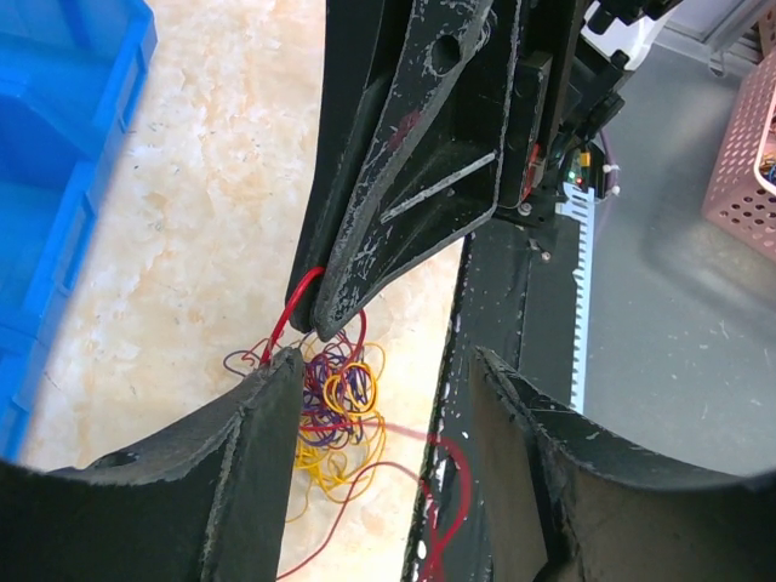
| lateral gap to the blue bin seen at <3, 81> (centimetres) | left: 25 |
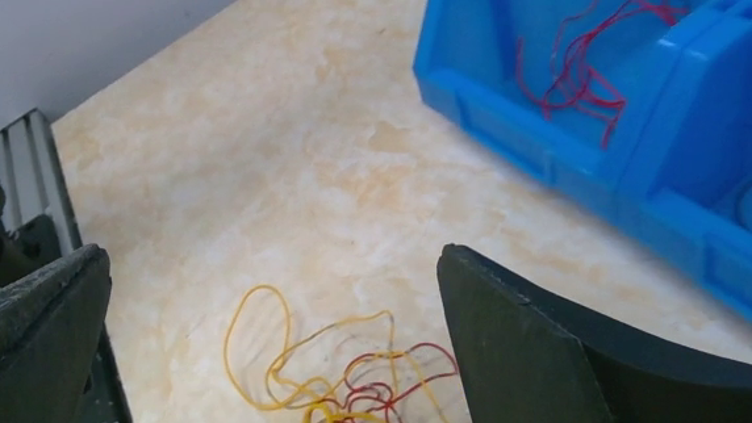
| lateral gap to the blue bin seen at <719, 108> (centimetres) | right: 18 |
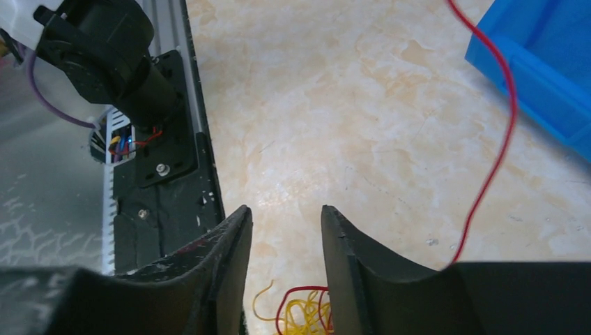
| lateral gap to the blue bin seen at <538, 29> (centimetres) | right: 22 |
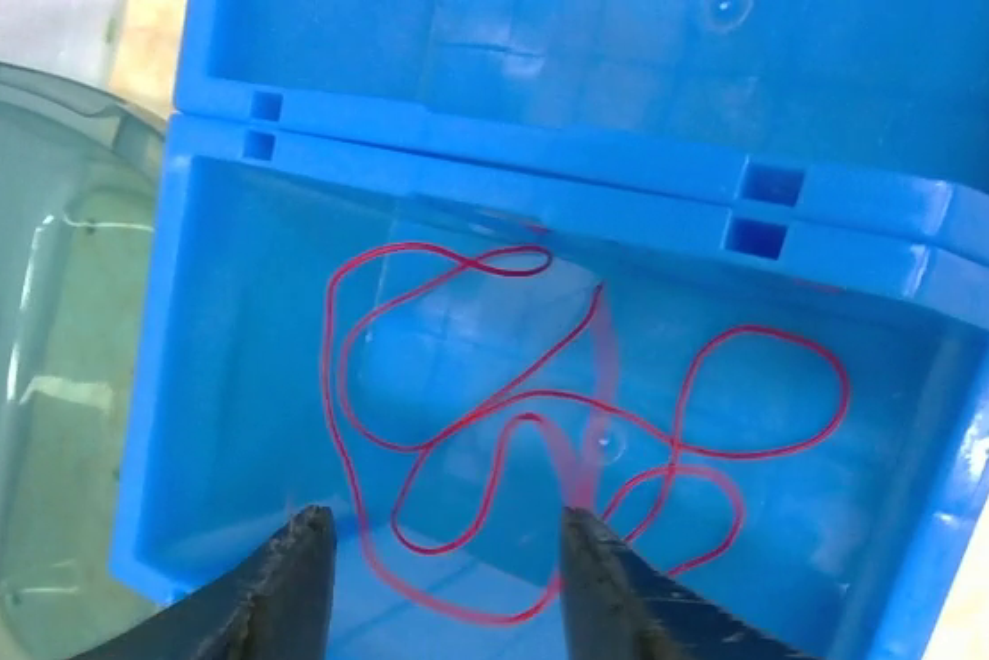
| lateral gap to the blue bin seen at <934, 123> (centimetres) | right: 15 |
